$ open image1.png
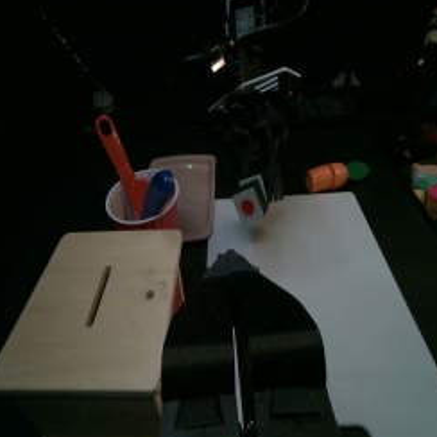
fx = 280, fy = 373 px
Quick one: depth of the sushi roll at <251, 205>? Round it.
I'd say 38 cm.

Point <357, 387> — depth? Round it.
About 29 cm.

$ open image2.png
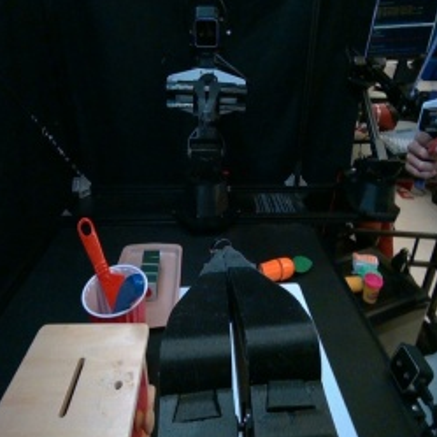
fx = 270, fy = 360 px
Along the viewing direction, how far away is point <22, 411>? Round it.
Approximately 29 cm.

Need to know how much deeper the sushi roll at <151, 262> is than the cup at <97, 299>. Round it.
Roughly 15 cm farther from the camera.

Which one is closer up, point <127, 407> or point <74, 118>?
Point <127, 407> is in front.

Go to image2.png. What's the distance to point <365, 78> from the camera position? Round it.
77 cm.

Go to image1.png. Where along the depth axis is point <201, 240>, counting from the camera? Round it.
The depth is 46 cm.

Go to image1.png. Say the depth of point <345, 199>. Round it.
About 50 cm from the camera.

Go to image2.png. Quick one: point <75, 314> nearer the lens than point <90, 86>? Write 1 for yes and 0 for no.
1

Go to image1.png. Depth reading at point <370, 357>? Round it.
About 31 cm from the camera.

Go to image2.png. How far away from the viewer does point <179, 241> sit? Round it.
The camera is 71 cm from point <179, 241>.

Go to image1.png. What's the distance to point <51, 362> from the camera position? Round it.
Maybe 23 cm.

